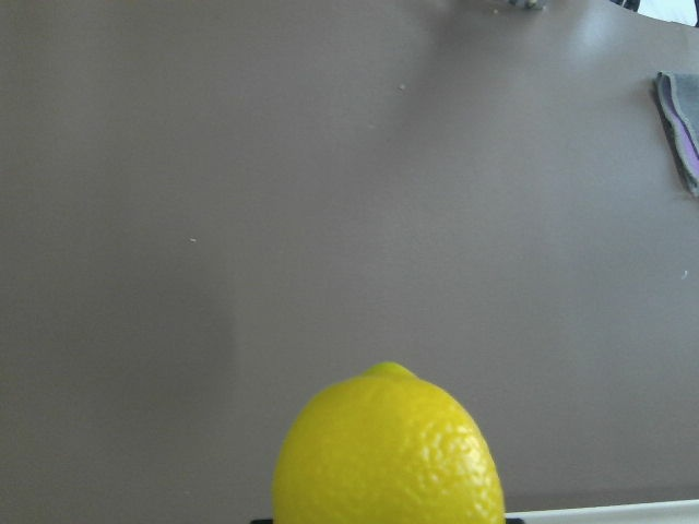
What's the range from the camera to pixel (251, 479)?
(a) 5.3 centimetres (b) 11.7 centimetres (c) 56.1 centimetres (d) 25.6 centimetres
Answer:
d
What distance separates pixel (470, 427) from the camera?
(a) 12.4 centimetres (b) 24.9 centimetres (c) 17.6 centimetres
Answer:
a
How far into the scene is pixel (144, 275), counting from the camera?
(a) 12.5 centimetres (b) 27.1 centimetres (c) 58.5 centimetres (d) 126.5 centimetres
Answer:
b
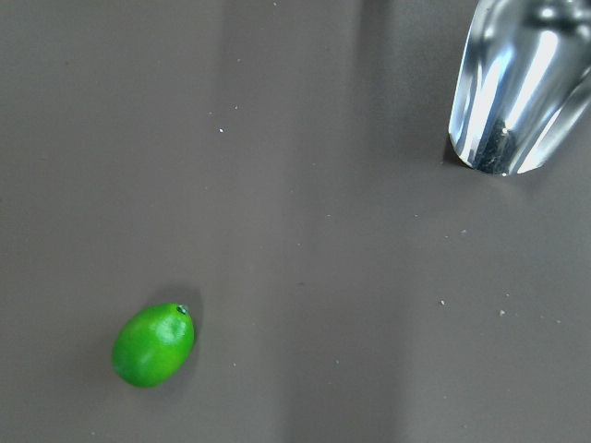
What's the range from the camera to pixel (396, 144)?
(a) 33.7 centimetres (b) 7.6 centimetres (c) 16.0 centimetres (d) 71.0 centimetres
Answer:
a
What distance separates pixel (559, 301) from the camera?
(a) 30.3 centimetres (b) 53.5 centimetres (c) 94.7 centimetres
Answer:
a
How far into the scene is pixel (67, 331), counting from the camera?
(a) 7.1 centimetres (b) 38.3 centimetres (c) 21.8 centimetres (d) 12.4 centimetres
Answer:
b
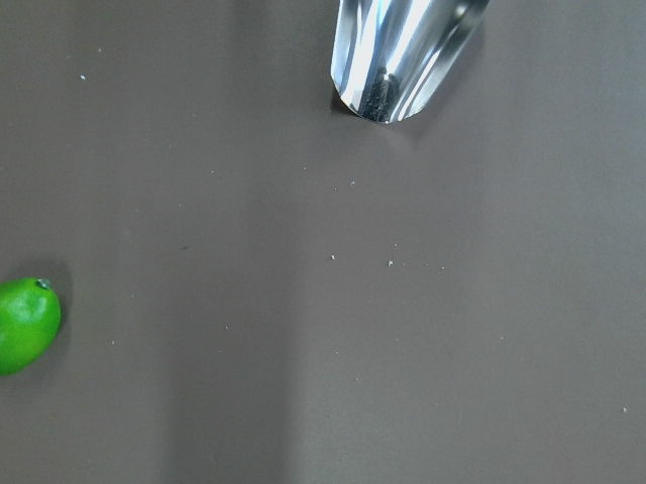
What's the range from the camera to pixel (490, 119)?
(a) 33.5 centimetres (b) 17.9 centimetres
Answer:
a
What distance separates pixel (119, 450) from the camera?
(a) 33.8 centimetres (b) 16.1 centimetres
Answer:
a
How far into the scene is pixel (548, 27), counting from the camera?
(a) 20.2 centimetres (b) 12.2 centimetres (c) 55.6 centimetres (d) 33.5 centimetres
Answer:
d
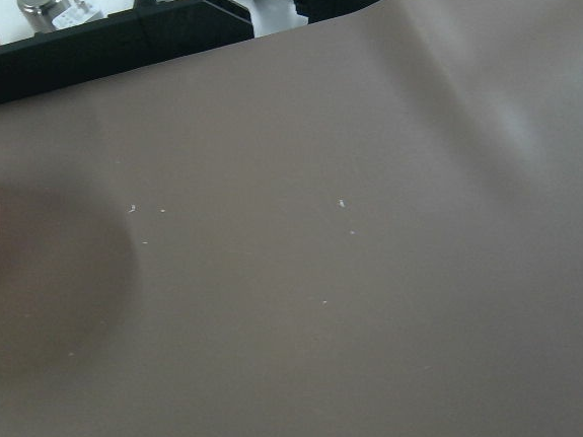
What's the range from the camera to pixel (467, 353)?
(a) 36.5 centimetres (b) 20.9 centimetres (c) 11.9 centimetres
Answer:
a
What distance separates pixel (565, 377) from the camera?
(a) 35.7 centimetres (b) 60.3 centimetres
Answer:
a
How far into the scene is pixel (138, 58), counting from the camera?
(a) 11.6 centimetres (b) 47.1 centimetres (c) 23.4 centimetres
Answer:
b
